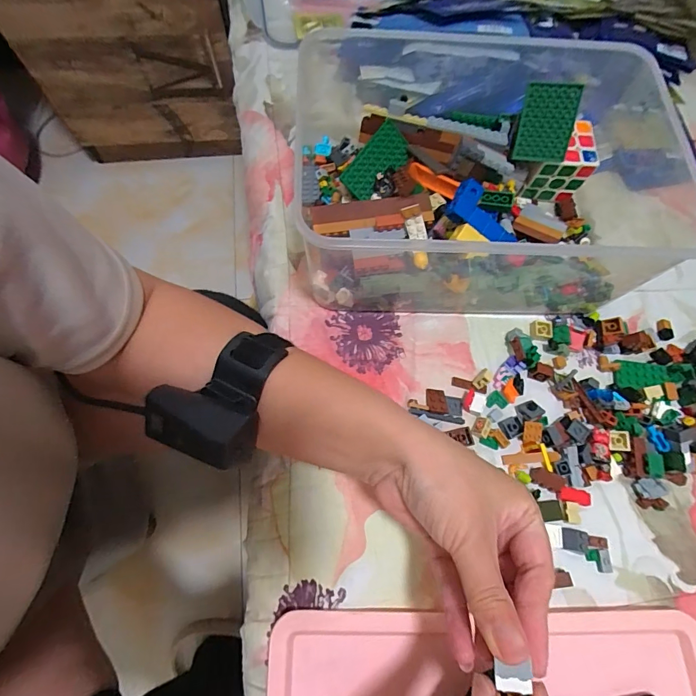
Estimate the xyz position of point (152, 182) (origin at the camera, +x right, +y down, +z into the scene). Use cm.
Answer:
(-49.3, -41.8, 101.4)

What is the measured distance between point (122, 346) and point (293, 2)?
58.6 centimetres

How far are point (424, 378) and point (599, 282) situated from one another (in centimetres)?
20.3

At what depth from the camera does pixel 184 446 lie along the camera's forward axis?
0.766 ft

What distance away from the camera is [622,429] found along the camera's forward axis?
1.135 feet

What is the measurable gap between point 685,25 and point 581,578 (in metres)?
0.665

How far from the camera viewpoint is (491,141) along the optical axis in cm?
39.5

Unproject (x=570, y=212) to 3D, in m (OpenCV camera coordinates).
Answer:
(0.241, -0.146, 0.434)

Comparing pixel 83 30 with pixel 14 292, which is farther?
pixel 83 30

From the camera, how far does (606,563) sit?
0.307m

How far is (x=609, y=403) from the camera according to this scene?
13.78 inches

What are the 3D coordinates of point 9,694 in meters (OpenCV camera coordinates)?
(-0.253, 0.259, 0.300)

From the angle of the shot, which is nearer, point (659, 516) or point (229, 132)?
point (659, 516)

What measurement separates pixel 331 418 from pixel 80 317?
16.1 cm

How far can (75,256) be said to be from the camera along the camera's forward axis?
0.230 m

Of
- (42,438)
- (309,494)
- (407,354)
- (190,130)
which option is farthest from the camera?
(190,130)

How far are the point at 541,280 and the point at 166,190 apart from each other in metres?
0.954

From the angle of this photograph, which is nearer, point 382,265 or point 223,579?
point 382,265

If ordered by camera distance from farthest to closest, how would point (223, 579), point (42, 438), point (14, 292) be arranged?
point (223, 579) → point (42, 438) → point (14, 292)

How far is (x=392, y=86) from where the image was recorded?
0.455m

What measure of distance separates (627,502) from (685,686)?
0.390ft

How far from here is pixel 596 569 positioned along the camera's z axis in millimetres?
307

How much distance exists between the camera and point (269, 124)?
464 millimetres
